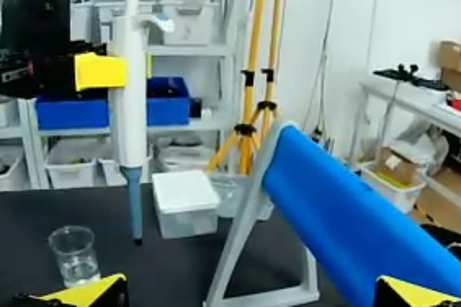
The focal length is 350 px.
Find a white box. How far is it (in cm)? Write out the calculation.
Position in the image: (187, 201)
Edge pixels: (156, 207), (218, 200)
Size in pixels = sqrt((218 - 156)**2 + (207 - 200)**2) = 62 px
True size ~ 10.6 cm
Depth = focal length * true size / size in pixels = 350 * 10.6 / 62 = 59.8 cm
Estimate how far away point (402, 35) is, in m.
2.72
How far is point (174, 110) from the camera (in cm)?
176.1
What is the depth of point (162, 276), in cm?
49.1
